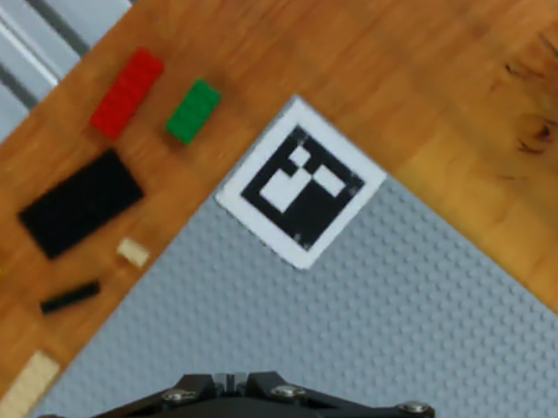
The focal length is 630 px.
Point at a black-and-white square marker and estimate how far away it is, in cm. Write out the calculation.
Pixel: (306, 180)
Opposite edges: (256, 233), (343, 135)
Size in pixels = √((343 − 256)² + (233 − 135)²) = 131 px
True size ≈ 7.2 cm
Depth = focal length × true size ÷ size in pixels = 630 × 7.2 ÷ 131 = 34.6 cm
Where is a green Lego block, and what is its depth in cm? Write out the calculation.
Pixel: (197, 106)
Opposite edges: (176, 137), (210, 88)
Size in pixels = √((210 − 176)² + (137 − 88)²) = 60 px
True size ≈ 3.2 cm
Depth = focal length × true size ÷ size in pixels = 630 × 3.2 ÷ 60 = 33.6 cm
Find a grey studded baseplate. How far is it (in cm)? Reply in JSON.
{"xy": [389, 326], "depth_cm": 35.7}
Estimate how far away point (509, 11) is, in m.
0.34
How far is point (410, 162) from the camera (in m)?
0.35
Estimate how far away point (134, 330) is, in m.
0.36
